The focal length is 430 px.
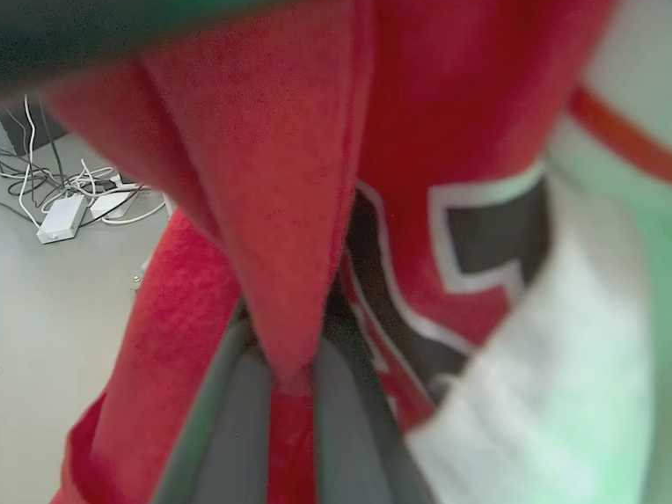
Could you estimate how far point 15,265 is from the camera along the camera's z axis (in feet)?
3.319

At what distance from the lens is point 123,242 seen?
42.06 inches

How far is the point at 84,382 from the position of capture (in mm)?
723

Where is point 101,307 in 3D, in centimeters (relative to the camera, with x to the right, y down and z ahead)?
(-49.9, 11.9, 87.3)

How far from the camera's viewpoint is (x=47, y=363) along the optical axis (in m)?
0.759

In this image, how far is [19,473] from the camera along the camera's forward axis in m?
0.593

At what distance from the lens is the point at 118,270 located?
97.6cm

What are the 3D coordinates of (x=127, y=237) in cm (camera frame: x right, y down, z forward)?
(-55.1, -3.9, 108.7)

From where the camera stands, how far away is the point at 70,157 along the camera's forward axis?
152.5 cm

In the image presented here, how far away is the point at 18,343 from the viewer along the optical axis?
2.636 feet

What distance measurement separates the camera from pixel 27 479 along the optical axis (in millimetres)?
584
